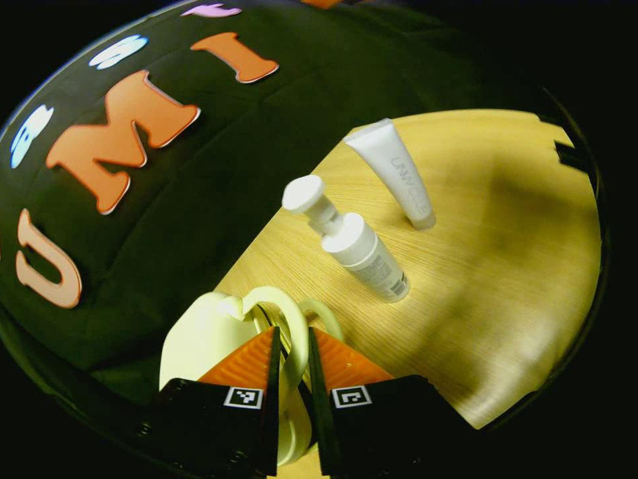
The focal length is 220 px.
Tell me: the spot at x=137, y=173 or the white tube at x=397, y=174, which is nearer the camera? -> That's the white tube at x=397, y=174.
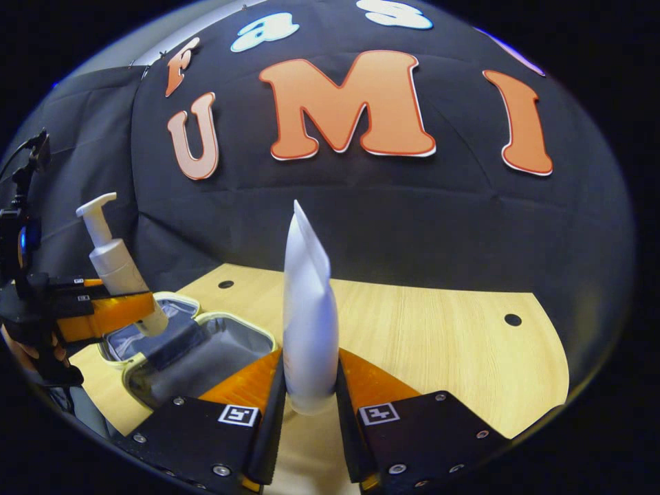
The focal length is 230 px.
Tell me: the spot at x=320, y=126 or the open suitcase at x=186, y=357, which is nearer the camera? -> That's the open suitcase at x=186, y=357.
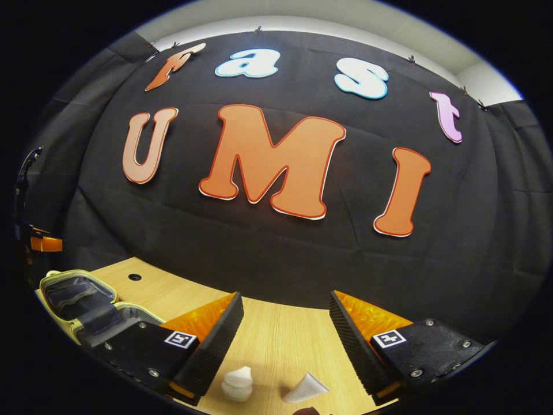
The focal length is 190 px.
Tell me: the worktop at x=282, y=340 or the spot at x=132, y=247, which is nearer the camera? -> That's the worktop at x=282, y=340.
